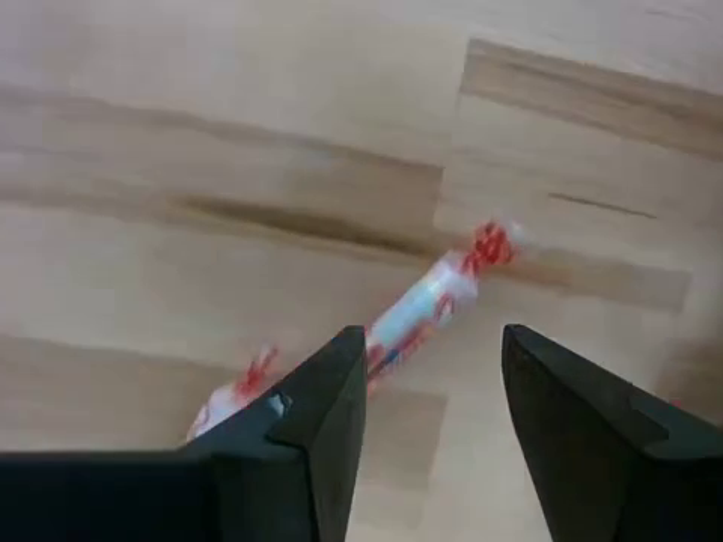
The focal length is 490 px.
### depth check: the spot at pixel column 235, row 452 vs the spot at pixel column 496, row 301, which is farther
The spot at pixel column 496, row 301.

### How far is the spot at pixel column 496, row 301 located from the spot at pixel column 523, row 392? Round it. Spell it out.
Three centimetres.

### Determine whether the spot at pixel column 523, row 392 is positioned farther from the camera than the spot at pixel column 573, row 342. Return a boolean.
False

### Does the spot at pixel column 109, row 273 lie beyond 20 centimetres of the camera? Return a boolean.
False

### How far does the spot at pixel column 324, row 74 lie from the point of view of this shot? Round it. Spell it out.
Eleven centimetres.

